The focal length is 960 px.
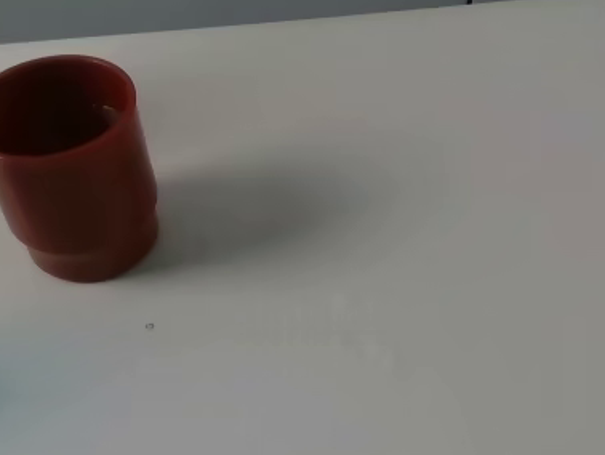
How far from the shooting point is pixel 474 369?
1.479 ft

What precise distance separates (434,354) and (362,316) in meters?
0.043

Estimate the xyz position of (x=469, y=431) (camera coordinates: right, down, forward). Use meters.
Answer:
(0.075, 0.091, 0.426)

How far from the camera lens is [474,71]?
0.620 meters

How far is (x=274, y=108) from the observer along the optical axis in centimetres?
60.8

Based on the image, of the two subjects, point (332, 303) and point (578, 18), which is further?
point (578, 18)

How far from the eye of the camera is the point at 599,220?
515 mm

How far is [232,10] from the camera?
0.796 m

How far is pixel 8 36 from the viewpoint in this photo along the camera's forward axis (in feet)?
2.662

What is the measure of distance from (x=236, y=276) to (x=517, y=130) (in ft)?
0.637

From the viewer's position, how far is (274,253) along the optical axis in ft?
1.692

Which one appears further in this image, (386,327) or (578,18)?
(578,18)

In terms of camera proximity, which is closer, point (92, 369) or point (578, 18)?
point (92, 369)

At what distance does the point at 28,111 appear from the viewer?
49.8 cm

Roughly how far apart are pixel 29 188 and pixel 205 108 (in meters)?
0.181

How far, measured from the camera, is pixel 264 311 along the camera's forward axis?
0.487 metres

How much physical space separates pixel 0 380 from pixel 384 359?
186mm

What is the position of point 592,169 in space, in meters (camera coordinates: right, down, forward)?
(0.164, -0.033, 0.544)

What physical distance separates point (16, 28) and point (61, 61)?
341 millimetres

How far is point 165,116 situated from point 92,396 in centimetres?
21.4

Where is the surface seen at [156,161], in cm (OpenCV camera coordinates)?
(-8.7, -3.9, 58.0)
